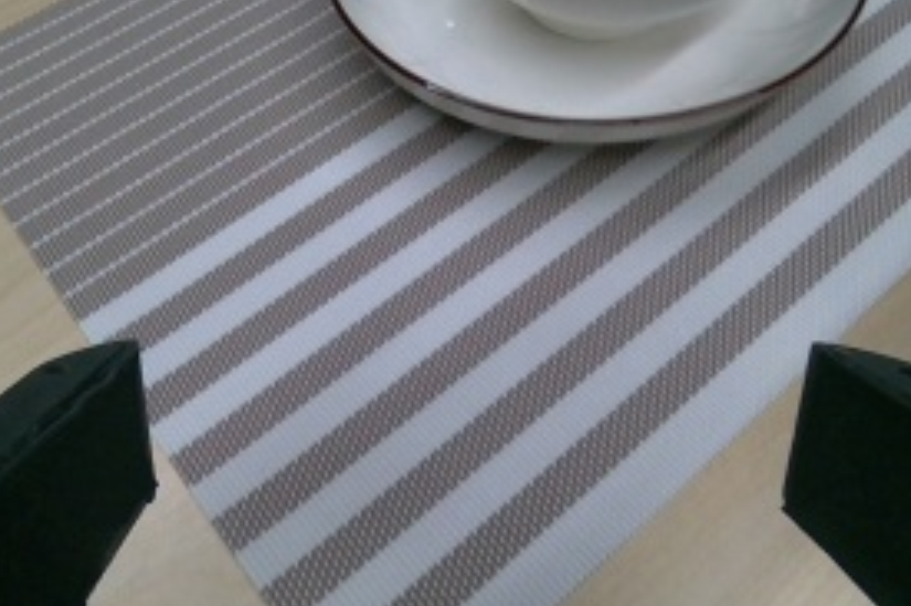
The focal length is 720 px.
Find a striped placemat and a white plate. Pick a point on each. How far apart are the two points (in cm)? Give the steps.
Striped placemat: pixel (468, 322), depth ≈ 21.1 cm
White plate: pixel (538, 84), depth ≈ 24.6 cm
Gap across the image ≈ 8.7 cm
Depth gap = 24.6 - 21.1 = 3.5 cm
Straight-line distance = sqrt(gap across the image^2 + depth gap^2) = sqrt(8.7^2 + 3.5^2) = 9.4 cm
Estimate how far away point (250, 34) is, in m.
0.28
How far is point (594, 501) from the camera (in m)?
0.18
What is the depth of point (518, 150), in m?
0.24
